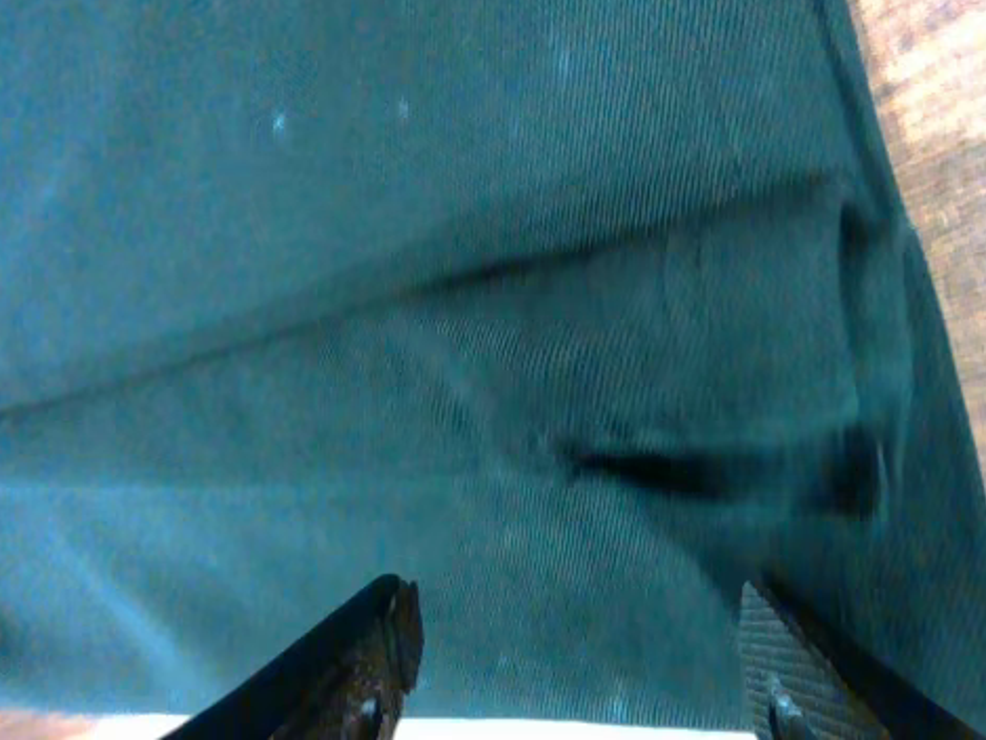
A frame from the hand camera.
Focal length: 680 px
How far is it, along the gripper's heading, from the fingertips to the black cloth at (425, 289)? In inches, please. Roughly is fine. About 2 in, forward only.
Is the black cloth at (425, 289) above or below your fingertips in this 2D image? The black cloth at (425, 289) appears above the fingertips in the 2D image.
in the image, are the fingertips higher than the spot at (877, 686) Yes.
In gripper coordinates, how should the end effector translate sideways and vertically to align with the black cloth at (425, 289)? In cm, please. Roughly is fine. Shift 3 cm left and 3 cm up.
